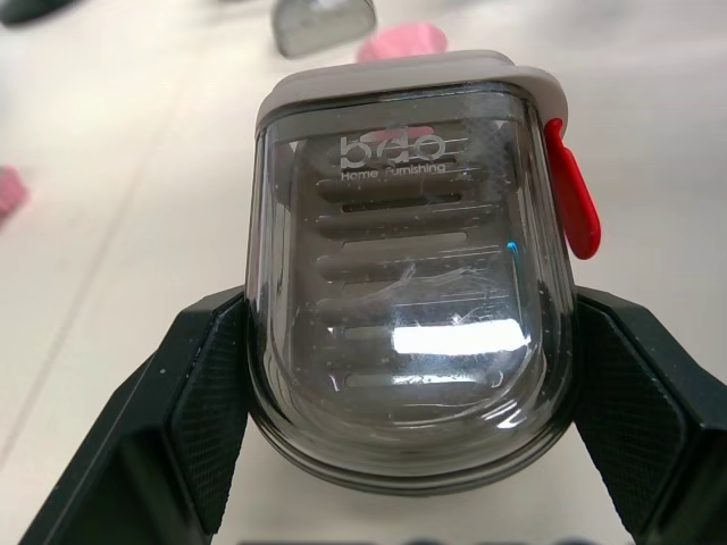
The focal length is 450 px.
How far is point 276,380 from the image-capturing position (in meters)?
0.081

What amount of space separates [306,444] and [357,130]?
64 millimetres

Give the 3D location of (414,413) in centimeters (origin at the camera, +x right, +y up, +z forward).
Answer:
(0.8, -2.5, 7.7)

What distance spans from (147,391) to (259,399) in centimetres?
2.4

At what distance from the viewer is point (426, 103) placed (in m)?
0.094

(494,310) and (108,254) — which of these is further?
(108,254)

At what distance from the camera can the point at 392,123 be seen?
0.309 feet

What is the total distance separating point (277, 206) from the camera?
0.310 feet

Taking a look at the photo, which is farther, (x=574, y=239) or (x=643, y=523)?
(x=574, y=239)

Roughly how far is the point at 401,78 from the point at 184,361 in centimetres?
7.0

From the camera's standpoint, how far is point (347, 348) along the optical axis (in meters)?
0.083

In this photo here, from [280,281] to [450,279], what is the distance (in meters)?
0.034

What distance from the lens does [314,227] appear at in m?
0.092

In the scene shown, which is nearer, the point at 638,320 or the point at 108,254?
the point at 638,320

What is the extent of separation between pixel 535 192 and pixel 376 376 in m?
0.049

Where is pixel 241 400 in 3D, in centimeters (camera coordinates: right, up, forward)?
(-2.4, -2.5, 8.5)

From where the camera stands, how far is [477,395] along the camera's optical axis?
7.6 cm

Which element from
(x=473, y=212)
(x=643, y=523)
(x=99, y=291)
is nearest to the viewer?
(x=643, y=523)

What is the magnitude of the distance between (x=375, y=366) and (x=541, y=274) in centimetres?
3.6

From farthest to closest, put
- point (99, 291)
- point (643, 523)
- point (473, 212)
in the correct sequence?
point (99, 291), point (473, 212), point (643, 523)

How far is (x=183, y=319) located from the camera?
7.5cm

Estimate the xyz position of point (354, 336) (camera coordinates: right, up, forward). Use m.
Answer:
(-0.002, -0.012, 0.084)

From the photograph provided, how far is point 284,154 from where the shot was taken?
97 millimetres
